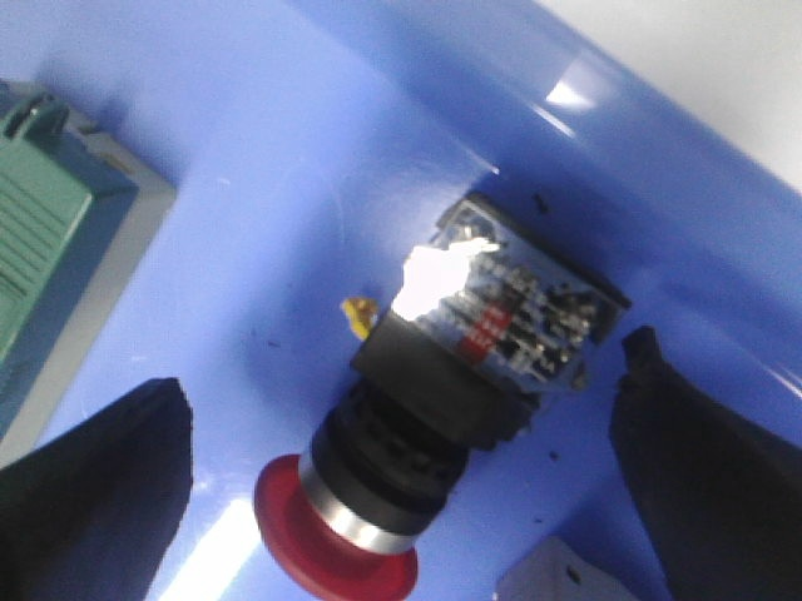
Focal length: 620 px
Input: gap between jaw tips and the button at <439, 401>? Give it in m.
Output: 0.019 m
